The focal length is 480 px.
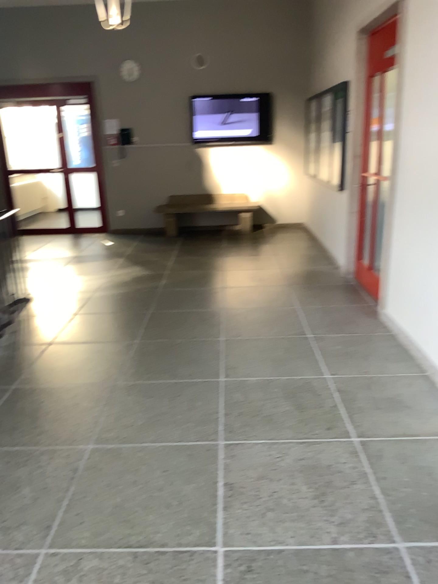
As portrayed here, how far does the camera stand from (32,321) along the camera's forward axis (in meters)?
4.28

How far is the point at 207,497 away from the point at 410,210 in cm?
240

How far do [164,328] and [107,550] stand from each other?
7.35 ft

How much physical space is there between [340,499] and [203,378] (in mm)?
1300

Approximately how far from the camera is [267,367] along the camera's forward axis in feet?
10.8

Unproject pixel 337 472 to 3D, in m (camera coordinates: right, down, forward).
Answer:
(0.55, 0.85, 2.25)

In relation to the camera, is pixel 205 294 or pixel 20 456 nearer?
pixel 20 456

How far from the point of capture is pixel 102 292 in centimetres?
497

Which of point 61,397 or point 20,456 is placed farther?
point 61,397

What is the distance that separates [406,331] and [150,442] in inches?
81.2

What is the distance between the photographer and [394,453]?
2.35 meters

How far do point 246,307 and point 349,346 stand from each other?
3.70ft

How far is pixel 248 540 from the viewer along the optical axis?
189cm

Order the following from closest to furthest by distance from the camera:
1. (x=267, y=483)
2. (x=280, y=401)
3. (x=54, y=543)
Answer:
(x=54, y=543)
(x=267, y=483)
(x=280, y=401)

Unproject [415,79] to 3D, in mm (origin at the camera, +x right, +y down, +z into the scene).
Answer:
(1323, -1425, 3273)

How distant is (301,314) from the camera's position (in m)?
4.20

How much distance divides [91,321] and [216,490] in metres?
2.41

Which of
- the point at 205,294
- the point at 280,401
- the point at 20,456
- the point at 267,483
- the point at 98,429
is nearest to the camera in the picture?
the point at 267,483

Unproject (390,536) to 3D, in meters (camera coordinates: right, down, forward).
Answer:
(0.67, 0.96, 1.89)

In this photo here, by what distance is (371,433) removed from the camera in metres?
2.52

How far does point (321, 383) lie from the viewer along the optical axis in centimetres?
305

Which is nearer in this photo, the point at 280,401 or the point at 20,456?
the point at 20,456

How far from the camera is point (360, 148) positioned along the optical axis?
4.78 meters
